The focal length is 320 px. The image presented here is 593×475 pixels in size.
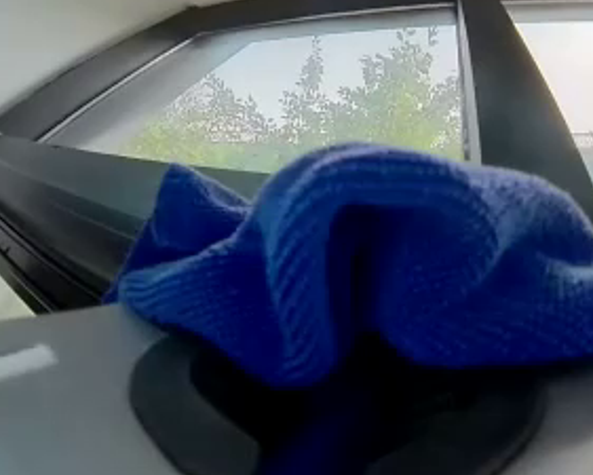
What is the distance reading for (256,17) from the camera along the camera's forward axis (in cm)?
84.6

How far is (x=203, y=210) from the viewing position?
0.101m

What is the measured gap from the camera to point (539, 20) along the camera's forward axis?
1.675 feet

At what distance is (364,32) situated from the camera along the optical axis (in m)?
0.686

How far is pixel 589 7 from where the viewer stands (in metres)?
0.436

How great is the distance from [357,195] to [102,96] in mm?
956

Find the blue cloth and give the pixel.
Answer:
[389, 279]

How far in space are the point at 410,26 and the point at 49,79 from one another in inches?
36.92

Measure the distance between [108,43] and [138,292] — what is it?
0.999 meters

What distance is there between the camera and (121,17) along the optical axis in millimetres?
752

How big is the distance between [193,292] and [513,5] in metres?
0.894

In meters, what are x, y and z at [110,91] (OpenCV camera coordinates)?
(-0.534, -0.362, 0.780)

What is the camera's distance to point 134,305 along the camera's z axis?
85 millimetres

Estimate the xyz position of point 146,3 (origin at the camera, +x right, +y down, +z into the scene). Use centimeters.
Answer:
(-51.7, -69.3, 79.8)

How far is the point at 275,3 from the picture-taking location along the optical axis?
80.2cm
